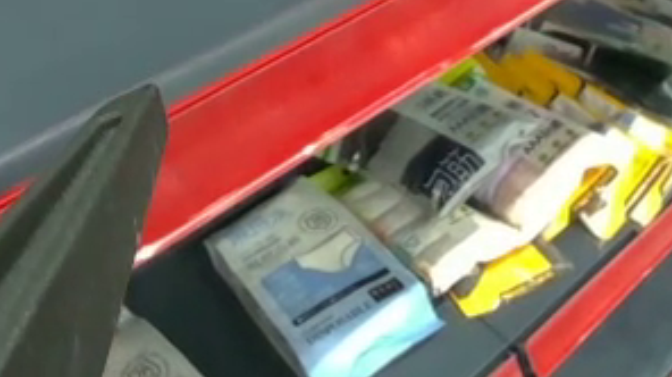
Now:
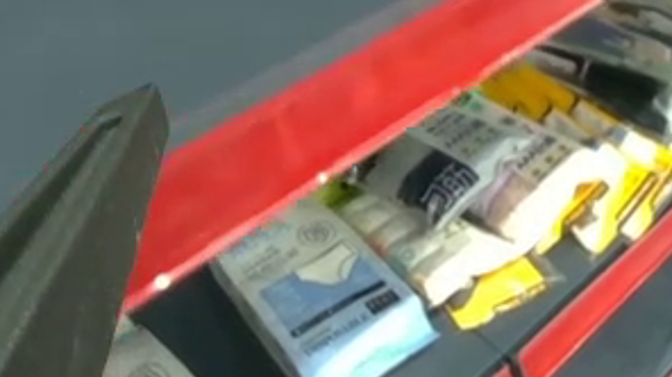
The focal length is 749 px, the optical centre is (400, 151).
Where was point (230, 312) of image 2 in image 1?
[229, 299]
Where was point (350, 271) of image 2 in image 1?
[353, 258]
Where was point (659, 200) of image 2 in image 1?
[668, 186]
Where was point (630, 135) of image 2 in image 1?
[638, 119]
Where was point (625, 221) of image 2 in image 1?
[634, 207]
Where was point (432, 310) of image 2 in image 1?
[437, 297]
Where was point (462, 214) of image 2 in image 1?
[466, 200]
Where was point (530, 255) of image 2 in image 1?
[536, 242]
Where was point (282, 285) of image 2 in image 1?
[283, 272]
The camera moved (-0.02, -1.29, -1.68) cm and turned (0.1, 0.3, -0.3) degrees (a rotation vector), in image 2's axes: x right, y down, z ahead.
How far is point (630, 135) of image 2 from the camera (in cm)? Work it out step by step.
Same point in image 1: (638, 119)
Lens distortion: small
Corrected for the turn = (638, 119) rotated by (-0.1, -0.3, 0.3) degrees = (634, 122)
Disparity in y = 122 - 135 = -13 px
Pixels from centre = 122 - 151 = -29 px
Depth = (focal length * move down - pixels from centre * move ahead) / disparity = (749 * (-1.29) - (-29) * (-1.68)) / (-13) = (-966.21 - 48.72) / (-13) = -1014.93 / (-13) = 78.1 cm
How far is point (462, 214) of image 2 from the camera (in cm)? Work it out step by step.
Same point in image 1: (466, 200)
Lens distortion: small
Corrected for the turn = (466, 200) rotated by (-0.1, -0.3, 0.3) degrees = (462, 202)
Disparity in y = 202 - 214 = -12 px
Pixels from centre = 202 - 151 = 51 px
Depth = (focal length * move down - pixels from centre * move ahead) / disparity = (749 * (-1.29) - 51 * (-1.68)) / (-12) = (-966.21 - (-85.68)) / (-12) = -880.53 / (-12) = 73.4 cm
